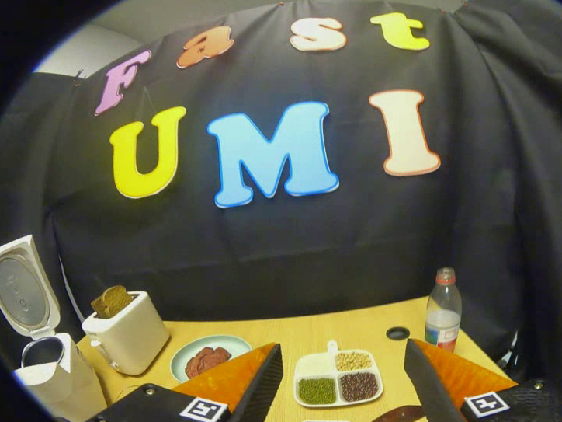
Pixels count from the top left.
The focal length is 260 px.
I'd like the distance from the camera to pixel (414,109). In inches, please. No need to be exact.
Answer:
It's roughly 24 inches from the lens.
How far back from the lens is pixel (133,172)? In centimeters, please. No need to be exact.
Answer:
75 centimeters from the camera.
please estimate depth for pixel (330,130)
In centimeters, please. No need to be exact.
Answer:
About 65 centimeters.
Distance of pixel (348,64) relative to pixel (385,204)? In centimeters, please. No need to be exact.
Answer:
~52 centimeters
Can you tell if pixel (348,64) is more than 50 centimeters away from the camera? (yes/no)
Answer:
Yes.
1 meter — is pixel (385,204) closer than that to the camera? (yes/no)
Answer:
Yes.
